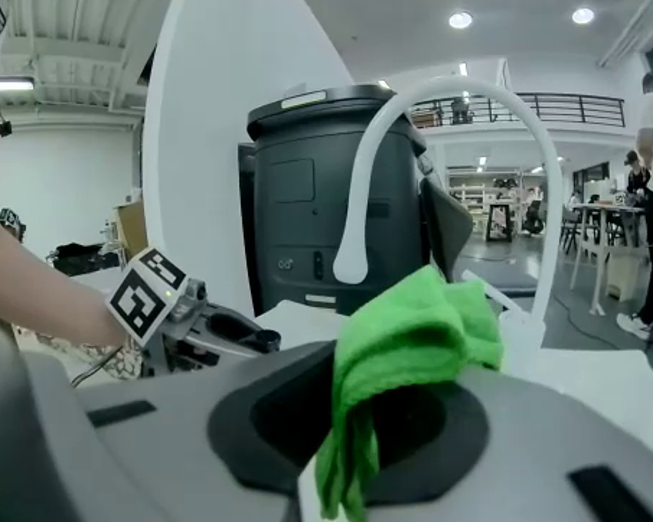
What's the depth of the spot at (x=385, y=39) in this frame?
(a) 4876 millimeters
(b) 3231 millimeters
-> (b) 3231 millimeters
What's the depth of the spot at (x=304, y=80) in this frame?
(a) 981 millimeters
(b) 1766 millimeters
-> (b) 1766 millimeters
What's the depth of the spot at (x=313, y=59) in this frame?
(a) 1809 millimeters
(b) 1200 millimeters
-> (a) 1809 millimeters
